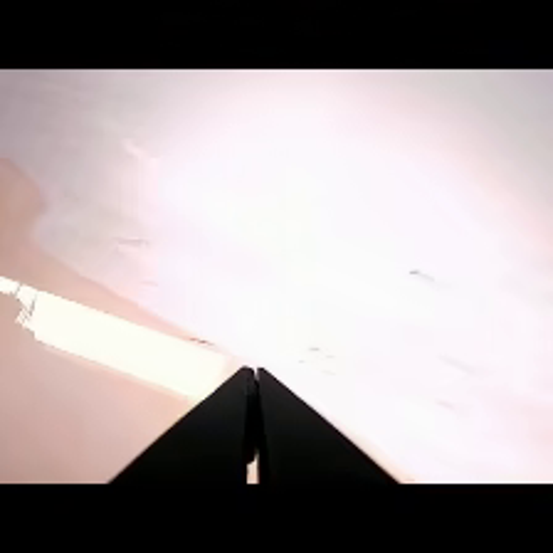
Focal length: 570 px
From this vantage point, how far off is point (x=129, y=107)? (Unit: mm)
It's about 400 mm away.
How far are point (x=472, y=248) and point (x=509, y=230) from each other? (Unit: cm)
2.4 cm or so.
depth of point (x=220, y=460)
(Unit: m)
Point (x=220, y=460) sits about 0.107 m away.
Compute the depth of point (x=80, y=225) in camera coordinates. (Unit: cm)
40.4 cm or so.
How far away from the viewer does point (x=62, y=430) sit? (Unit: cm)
The depth is 40.1 cm.
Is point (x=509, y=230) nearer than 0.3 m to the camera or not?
No.
